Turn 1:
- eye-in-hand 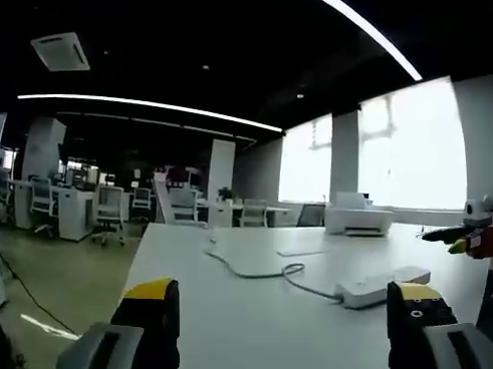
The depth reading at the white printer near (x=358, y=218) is 1.1 metres.
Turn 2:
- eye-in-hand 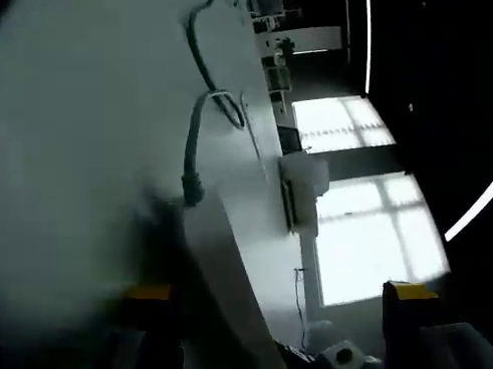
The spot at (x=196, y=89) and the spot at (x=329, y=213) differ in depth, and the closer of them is the spot at (x=196, y=89).
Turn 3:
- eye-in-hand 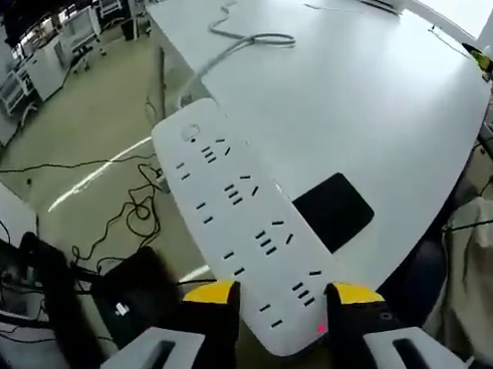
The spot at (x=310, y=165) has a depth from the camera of 0.2 metres.
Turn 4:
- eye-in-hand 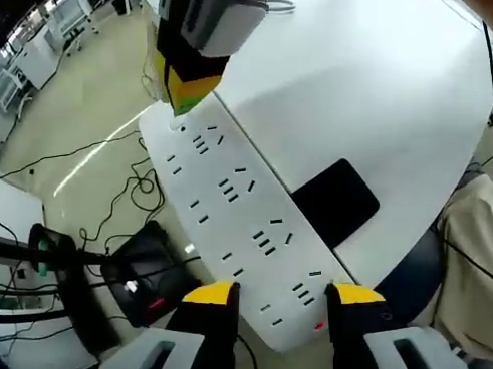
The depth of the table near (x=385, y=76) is 0.2 metres.
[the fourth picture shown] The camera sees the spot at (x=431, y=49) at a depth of 0.2 metres.
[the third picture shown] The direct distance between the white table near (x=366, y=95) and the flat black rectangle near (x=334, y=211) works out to 0.2 metres.
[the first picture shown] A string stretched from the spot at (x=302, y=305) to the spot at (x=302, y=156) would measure 4.3 metres.
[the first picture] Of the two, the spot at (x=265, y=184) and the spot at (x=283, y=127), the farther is the spot at (x=265, y=184).
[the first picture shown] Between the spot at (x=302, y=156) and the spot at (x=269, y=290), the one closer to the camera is the spot at (x=269, y=290).
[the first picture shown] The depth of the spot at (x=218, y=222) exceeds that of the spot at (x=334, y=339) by 3.1 metres.
